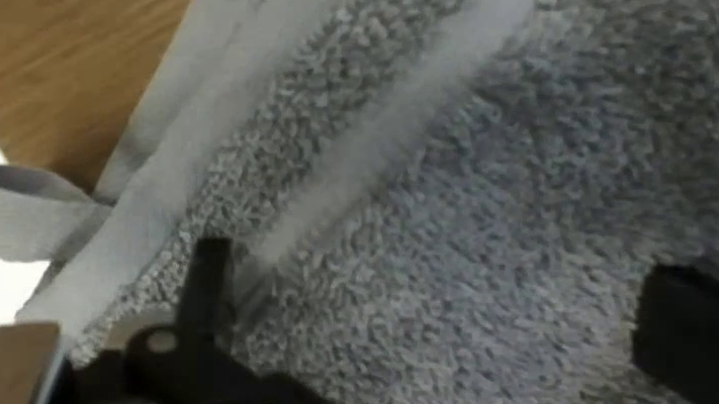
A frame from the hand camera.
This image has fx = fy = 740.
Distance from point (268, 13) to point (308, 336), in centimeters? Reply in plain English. The distance is about 7.5cm.
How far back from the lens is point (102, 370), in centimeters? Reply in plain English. 11.3cm from the camera.
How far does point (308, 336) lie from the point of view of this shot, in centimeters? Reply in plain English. Roughly 17.5cm.
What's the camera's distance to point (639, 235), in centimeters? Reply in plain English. I'd estimate 16.3cm.
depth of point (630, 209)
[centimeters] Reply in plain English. It's roughly 16.1cm from the lens.
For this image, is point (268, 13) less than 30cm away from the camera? yes
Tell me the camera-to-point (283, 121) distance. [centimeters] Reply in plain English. About 16.2cm.
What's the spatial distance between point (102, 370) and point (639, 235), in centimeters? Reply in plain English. Around 11.3cm.
